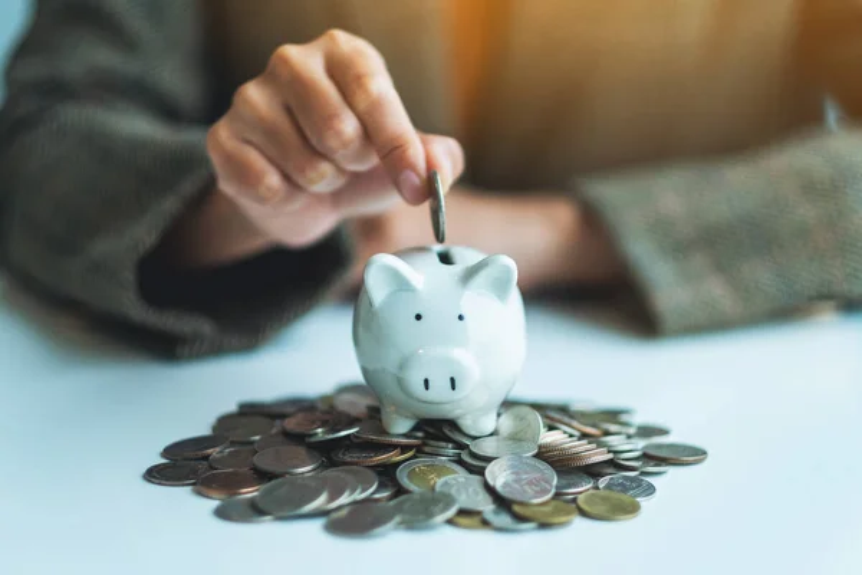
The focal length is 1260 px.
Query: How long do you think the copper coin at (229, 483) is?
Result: 23 millimetres
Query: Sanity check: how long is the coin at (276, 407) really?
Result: 29 millimetres
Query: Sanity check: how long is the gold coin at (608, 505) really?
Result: 20 millimetres
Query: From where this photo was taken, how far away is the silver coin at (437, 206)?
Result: 455 millimetres
